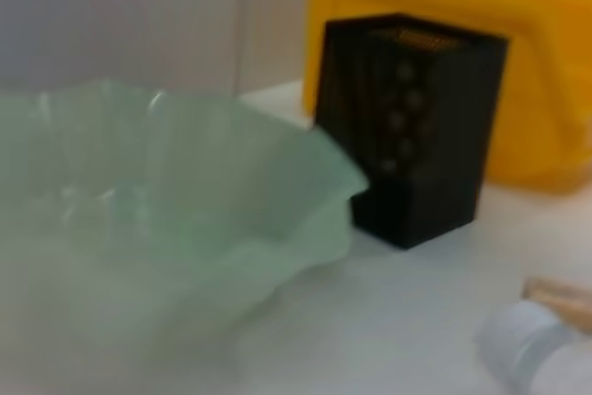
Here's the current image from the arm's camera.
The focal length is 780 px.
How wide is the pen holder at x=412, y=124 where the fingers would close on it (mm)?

For the pen holder at x=412, y=124, the width is 96 mm.

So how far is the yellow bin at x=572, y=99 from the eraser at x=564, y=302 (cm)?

From the yellow bin at x=572, y=99 to the eraser at x=564, y=302 it is 15.7 cm.

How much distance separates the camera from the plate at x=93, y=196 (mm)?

Looking through the camera, the plate at x=93, y=196 is about 424 mm away.

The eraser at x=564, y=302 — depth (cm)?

The eraser at x=564, y=302 is at a depth of 34.7 cm.

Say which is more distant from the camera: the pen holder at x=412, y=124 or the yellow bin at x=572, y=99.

Of the pen holder at x=412, y=124 and the yellow bin at x=572, y=99, the more distant from the viewpoint is the yellow bin.

